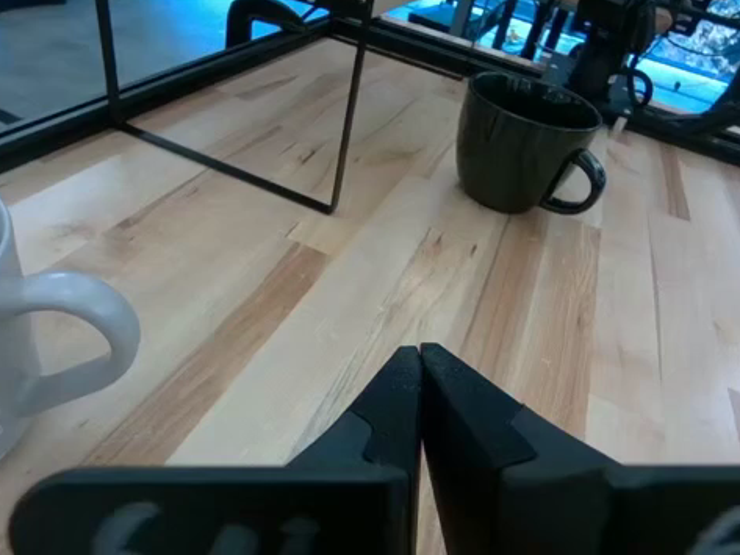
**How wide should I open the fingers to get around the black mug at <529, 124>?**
About 10.0 cm

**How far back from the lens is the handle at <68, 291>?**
About 16.3 cm

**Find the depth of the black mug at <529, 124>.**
About 36.4 cm

